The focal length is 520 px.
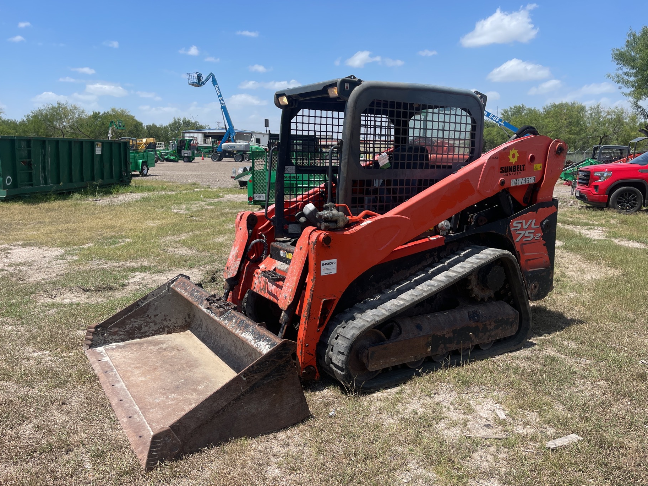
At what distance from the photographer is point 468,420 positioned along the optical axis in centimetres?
357

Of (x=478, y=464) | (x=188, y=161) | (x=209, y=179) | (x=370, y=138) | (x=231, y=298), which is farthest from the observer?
(x=188, y=161)

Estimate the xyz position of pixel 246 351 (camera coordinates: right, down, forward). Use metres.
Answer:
(-0.57, 0.80, 3.85)

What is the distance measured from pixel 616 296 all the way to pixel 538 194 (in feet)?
7.63

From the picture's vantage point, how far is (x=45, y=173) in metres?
16.4

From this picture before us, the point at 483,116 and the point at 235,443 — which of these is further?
the point at 483,116

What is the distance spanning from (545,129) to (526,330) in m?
55.8

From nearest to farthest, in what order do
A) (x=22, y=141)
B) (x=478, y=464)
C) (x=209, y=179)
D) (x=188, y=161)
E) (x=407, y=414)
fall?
(x=478, y=464) < (x=407, y=414) < (x=22, y=141) < (x=209, y=179) < (x=188, y=161)

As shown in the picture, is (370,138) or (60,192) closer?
(370,138)

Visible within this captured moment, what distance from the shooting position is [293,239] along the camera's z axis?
4.84m

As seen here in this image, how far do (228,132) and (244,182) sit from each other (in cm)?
3936

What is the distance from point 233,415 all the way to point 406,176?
2.40 metres

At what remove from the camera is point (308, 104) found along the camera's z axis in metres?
4.87

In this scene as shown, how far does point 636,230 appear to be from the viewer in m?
11.2

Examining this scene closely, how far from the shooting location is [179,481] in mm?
2904

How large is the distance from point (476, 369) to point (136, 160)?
2584 cm

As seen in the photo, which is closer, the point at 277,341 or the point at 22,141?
the point at 277,341

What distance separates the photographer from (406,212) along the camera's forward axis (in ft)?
13.5

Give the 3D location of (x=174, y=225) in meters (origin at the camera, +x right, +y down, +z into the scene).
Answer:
(-3.39, -0.39, 11.77)

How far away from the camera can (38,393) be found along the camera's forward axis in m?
3.91

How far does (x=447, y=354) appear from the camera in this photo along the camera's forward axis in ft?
14.7

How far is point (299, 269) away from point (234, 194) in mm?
15504

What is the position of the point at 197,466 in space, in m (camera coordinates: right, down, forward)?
(-0.73, 1.29, 3.03)
